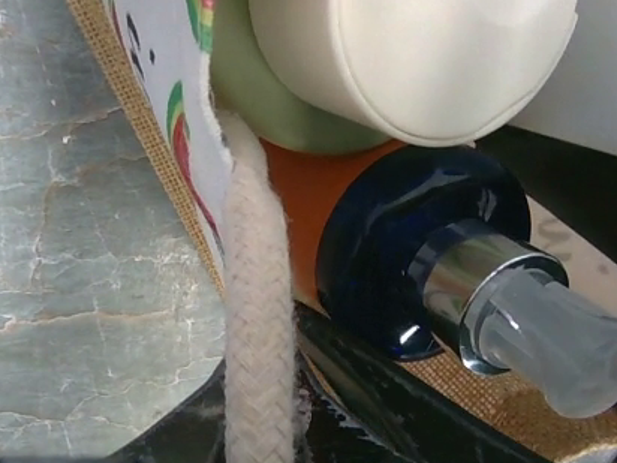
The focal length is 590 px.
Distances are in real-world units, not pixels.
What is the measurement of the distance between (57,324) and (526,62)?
21.7 cm

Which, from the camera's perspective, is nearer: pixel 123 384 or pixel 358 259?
pixel 358 259

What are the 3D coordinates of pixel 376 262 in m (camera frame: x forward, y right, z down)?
(0.131, 0.015, 0.007)

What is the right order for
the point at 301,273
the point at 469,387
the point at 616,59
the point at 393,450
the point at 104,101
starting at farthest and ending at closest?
the point at 104,101 > the point at 469,387 > the point at 301,273 > the point at 616,59 > the point at 393,450

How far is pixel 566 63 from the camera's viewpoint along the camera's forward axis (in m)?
0.126

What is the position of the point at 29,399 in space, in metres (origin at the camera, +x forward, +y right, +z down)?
(0.253, -0.127, 0.076)

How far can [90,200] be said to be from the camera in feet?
0.763

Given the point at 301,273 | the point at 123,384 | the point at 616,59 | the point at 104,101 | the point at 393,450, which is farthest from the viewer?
the point at 123,384

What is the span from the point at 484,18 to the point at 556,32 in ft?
0.051

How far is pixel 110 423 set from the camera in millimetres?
276

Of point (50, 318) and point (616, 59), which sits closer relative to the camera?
point (616, 59)

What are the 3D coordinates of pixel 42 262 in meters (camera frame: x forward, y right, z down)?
(0.234, -0.109, 0.013)

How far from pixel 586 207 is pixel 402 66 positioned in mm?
100

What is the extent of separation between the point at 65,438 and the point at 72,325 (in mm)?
63

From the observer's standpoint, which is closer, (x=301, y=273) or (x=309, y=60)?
(x=309, y=60)

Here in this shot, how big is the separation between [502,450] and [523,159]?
0.096 metres

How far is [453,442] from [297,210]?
0.064 m

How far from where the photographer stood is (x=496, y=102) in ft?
0.328

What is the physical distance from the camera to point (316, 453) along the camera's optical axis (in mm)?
78

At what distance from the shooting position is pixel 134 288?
0.837 feet

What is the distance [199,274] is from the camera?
10.52 inches

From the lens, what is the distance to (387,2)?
3.32 inches

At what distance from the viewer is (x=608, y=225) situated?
16.4 cm
